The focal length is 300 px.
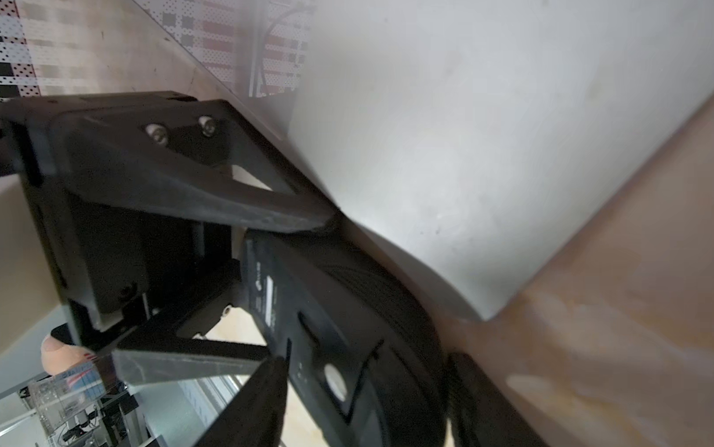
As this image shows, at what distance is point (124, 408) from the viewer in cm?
64.1

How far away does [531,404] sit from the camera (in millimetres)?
84

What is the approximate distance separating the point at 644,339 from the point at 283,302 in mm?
92

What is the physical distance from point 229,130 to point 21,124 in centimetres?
5.7

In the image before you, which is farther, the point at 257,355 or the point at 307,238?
the point at 257,355

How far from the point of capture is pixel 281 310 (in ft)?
0.320

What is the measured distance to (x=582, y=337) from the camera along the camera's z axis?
7.1 cm

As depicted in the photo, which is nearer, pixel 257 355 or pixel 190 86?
pixel 257 355

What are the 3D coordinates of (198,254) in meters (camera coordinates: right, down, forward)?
(-0.076, 0.014, 0.144)

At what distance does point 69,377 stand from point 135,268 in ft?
2.311

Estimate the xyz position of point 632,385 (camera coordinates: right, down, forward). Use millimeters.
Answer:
(63, 34, 67)

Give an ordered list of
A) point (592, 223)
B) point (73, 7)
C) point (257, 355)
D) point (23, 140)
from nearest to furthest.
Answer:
point (592, 223), point (23, 140), point (257, 355), point (73, 7)

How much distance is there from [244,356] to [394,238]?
0.258ft

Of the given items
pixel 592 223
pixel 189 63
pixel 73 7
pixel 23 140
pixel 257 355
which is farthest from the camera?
pixel 73 7

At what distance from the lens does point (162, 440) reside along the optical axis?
1.800 ft

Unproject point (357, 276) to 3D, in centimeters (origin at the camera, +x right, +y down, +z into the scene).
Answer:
(0.0, 1.4, 8.7)

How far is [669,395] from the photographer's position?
63mm

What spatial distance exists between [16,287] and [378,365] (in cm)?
12.3

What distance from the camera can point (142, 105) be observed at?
9.9 cm

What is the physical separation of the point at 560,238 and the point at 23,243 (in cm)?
15.8

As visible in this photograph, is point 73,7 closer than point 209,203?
No

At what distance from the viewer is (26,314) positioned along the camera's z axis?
0.350 feet

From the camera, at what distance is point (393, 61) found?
6.9cm
